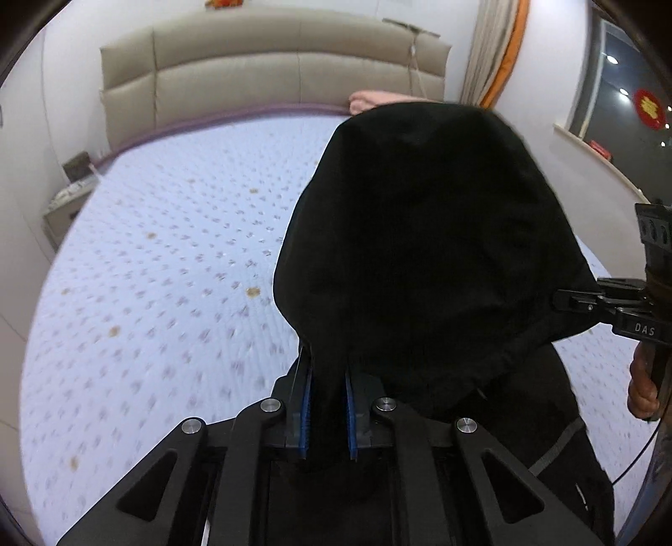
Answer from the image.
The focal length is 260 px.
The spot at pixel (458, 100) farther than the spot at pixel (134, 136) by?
approx. 23.1 inches
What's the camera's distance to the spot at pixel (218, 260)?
approx. 15.0 inches
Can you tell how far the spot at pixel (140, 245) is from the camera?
approx. 15.2 inches
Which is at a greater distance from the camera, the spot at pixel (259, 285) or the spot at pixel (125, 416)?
the spot at pixel (259, 285)
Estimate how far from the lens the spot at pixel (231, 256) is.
approx. 15.3 inches
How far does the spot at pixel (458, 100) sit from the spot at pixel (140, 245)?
approx. 80.4 inches
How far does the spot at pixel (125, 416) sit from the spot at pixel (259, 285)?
approx. 10.2 inches
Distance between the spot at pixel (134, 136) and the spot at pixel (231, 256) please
approx. 39.4 inches
